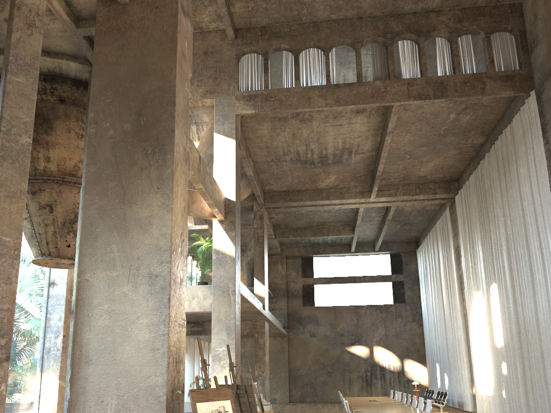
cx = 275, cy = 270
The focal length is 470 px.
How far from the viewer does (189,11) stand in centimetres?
644

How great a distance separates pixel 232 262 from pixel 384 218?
43.6 ft

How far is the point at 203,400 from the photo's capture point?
5007mm

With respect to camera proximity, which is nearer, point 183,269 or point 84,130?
point 183,269

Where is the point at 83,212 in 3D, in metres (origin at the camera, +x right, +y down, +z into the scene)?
(-2.23, -0.67, 5.49)

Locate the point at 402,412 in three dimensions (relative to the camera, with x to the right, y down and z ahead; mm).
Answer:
(2891, 3249, 10789)

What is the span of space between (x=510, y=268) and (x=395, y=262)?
14.7 meters

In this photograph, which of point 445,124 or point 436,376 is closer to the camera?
point 445,124

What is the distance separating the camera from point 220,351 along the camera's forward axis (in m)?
11.9

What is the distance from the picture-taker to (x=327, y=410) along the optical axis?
21480mm

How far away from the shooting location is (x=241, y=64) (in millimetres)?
13919

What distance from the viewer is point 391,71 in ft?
42.6

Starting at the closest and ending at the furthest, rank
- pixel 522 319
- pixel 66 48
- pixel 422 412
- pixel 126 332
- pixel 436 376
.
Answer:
pixel 126 332
pixel 66 48
pixel 422 412
pixel 522 319
pixel 436 376

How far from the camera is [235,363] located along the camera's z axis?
11765 mm

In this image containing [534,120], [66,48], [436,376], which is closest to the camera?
[66,48]

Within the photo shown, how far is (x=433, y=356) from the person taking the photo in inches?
969

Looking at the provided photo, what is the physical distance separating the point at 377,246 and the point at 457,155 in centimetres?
1071

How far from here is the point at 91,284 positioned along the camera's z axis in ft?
17.4

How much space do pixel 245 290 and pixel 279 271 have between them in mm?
13944

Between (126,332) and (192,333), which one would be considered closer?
(126,332)

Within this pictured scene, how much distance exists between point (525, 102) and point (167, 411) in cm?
1260

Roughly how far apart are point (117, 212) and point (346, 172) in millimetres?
14326

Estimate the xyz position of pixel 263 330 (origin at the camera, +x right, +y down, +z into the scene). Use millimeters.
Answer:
(-469, 2459, 19181)
